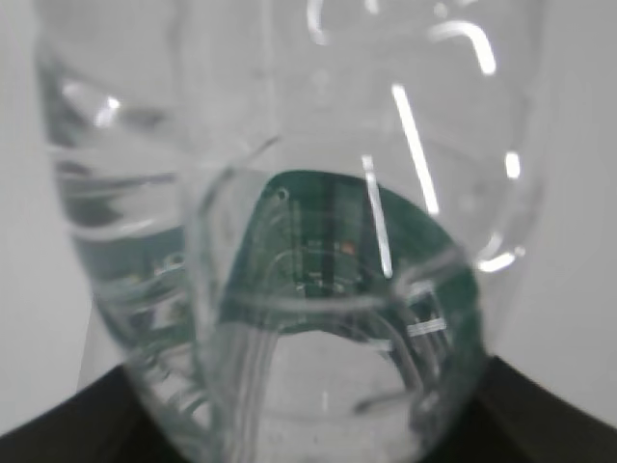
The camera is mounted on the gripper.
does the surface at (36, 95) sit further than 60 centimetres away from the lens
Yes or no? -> No.
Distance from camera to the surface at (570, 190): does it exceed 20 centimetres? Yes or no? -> Yes.
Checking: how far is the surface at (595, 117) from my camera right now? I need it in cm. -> 24.7
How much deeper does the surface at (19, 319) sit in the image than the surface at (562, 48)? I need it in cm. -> 9.0
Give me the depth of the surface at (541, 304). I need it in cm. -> 25.3
